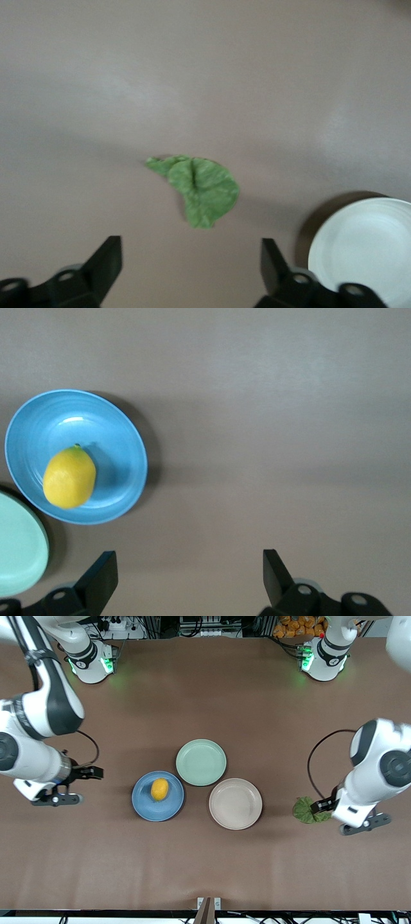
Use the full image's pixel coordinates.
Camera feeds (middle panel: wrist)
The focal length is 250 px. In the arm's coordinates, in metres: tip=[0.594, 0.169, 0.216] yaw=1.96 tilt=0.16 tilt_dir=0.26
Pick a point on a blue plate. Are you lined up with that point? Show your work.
Blue plate: at (122, 436)
Going straight down, the gripper lands at: (201, 462)
Error right in the image: about -0.113 m
Error up in the image: about 0.043 m
Image right, in the arm's axes = (cos(yaw), sin(yaw)) = (cos(1.96), sin(1.96)) = (-0.379, 0.925)
Image up, in the arm's axes = (-sin(yaw), cos(yaw)) = (-0.925, -0.379)
Move = error right * image right + error up * image up = -0.113 * (-0.379, 0.925) + 0.043 * (-0.925, -0.379) = (0.003, -0.121) m
Goal = tip + move = (0.594, 0.169) + (0.003, -0.121) = (0.597, 0.048) m
Distance to move = sqrt(0.003^2 + (-0.121)^2) = 0.121 m
Lined up (within 0.02 m)? 0.121 >= 0.02, so no
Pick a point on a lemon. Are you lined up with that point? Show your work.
Lemon: at (69, 477)
Going straight down, the gripper lands at: (201, 462)
Error right in the image: about -0.172 m
Error up in the image: about -0.003 m
Image right, in the arm's axes = (cos(yaw), sin(yaw)) = (cos(1.96), sin(1.96)) = (-0.379, 0.925)
Image up, in the arm's axes = (-sin(yaw), cos(yaw)) = (-0.925, -0.379)
Move = error right * image right + error up * image up = -0.172 * (-0.379, 0.925) + (-0.003) * (-0.925, -0.379) = (0.068, -0.158) m
Goal = tip + move = (0.594, 0.169) + (0.068, -0.158) = (0.662, 0.011) m
Distance to move = sqrt(0.068^2 + (-0.158)^2) = 0.172 m
Lined up (within 0.02 m)? 0.172 >= 0.02, so no
